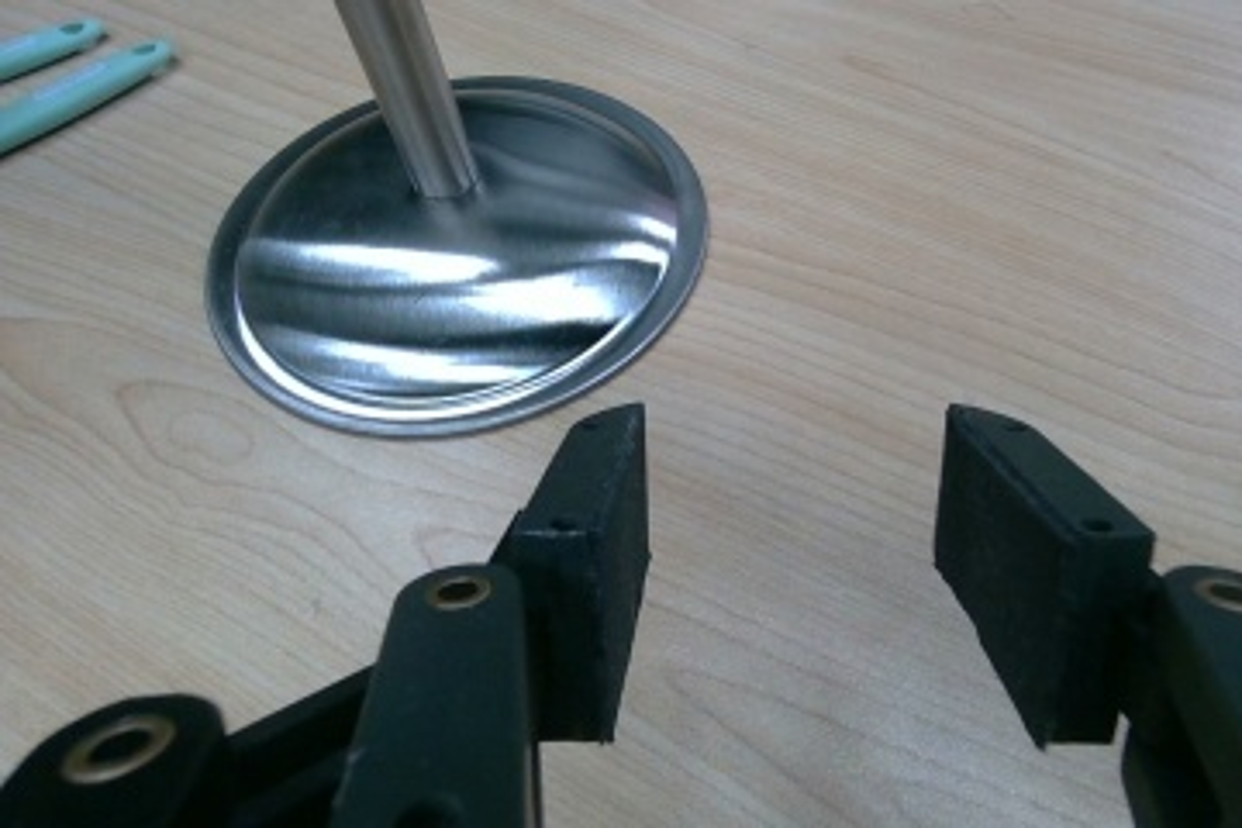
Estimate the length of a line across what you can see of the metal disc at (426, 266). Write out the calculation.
Actual size ≈ 14.4 cm
Endpoints: (211, 320), (703, 197)
Size in pixels = √((703 - 211)² + (320 - 197)²) = 507 px
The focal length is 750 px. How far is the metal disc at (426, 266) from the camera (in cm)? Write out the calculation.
Distance from the camera = focal length × actual size / size in pixels = 750 × 14.4 / 507 = 21.3 cm
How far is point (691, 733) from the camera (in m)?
0.155
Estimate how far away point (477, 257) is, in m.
0.211
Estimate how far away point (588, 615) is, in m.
0.075
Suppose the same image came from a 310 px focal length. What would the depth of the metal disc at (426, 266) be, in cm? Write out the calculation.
Distance from the camera = focal length × actual size / size in pixels = 310 × 14.4 / 507 = 8.8 cm
